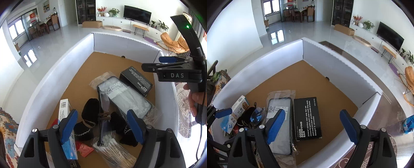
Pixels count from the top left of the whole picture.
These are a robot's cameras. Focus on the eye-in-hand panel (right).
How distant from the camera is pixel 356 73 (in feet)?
0.534

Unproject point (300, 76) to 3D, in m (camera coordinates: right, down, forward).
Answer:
(-0.039, -0.046, 0.282)

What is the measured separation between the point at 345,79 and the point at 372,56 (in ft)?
6.443

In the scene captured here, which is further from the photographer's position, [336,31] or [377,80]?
[336,31]

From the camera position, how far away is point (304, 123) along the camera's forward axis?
0.182 metres

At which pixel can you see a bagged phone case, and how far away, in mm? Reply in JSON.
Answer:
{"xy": [277, 103], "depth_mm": 217}

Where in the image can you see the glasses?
[256, 116]

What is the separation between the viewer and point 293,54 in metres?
0.283

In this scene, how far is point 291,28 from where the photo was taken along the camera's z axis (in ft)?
7.551

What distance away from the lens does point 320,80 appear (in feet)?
0.881

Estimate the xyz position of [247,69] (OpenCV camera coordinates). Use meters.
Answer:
(-0.209, -0.062, 0.192)

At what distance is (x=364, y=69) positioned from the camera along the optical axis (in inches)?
12.41

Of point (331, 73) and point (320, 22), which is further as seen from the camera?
point (320, 22)

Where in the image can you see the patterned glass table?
[381,116]

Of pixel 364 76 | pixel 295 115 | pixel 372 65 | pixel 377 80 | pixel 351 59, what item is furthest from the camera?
pixel 372 65

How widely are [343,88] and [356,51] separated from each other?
1.716 metres

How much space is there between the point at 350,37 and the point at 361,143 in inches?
105.09

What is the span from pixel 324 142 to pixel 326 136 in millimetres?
17

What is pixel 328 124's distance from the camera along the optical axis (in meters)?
0.196

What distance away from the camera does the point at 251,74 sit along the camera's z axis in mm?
215

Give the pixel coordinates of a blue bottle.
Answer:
[408,124]
